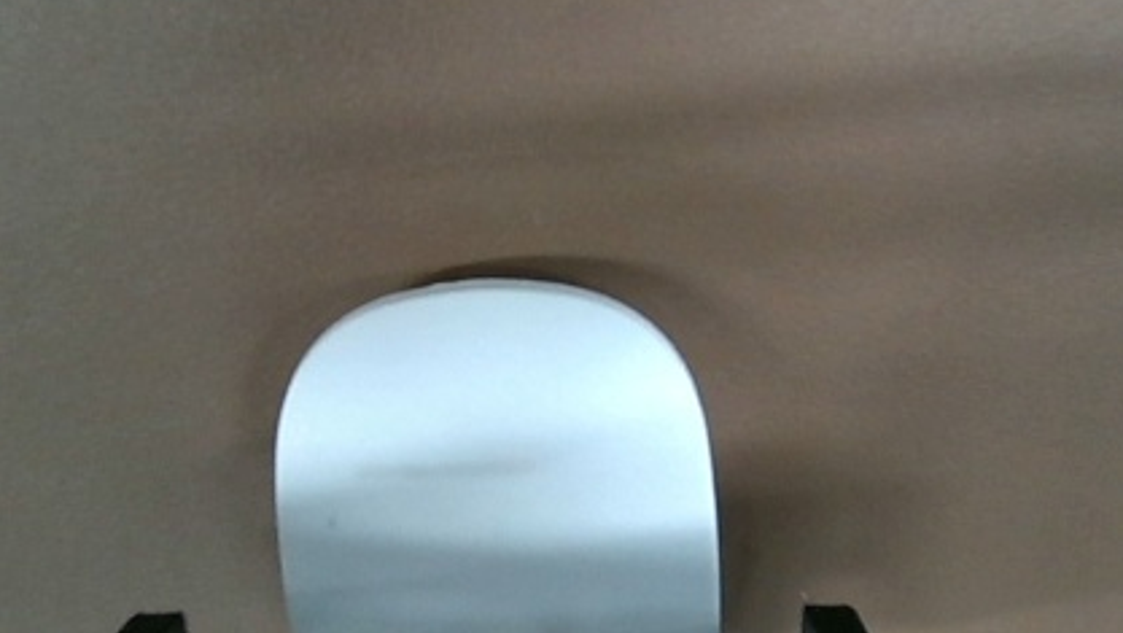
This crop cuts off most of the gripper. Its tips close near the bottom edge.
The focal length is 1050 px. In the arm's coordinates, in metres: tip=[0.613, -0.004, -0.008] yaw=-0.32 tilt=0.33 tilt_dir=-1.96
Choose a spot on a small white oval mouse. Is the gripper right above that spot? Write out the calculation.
Small white oval mouse: pixel (499, 521)
Going straight down, the gripper lands at: (500, 629)
Error right in the picture ≈ 0.003 m
Error up in the picture ≈ 0.034 m
Picture right, in the arm's axes = (cos(yaw), sin(yaw)) = (cos(-0.32), sin(-0.32)) = (0.949, -0.315)
Picture up, in the arm's axes = (-sin(yaw), cos(yaw)) = (0.315, 0.949)
Move = error right · picture right + error up · picture up = 0.003 · (0.949, -0.315) + 0.034 · (0.315, 0.949) = (0.014, 0.031) m
Goal = tip + move = (0.613, -0.004) + (0.014, 0.031) = (0.627, 0.027) m
Length of the move = √(0.014² + 0.031²) = 0.034 m
Lined up (within 0.02 m)? 0.034 ≥ 0.02, so no
